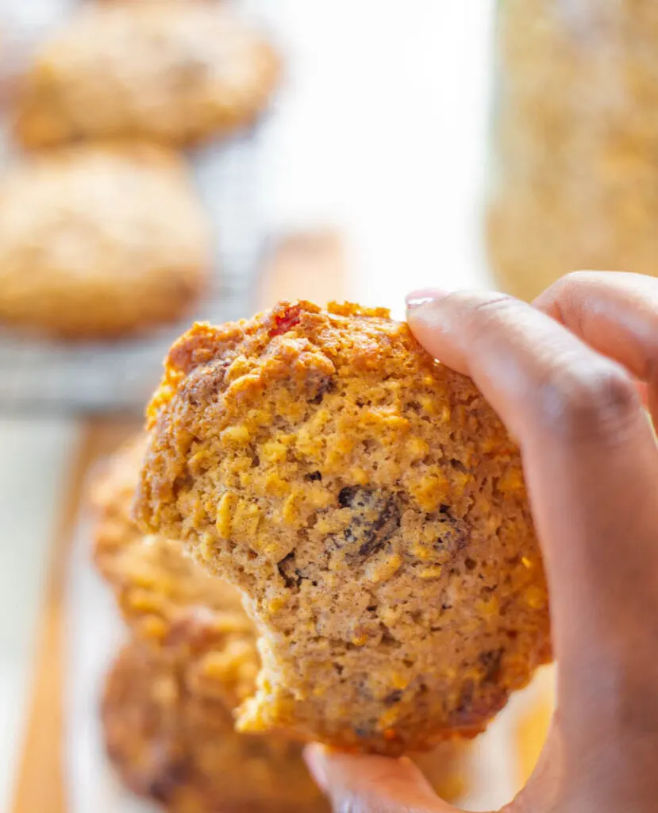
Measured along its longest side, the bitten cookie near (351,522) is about 3.2 inches.
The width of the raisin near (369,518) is 0.3 inches.
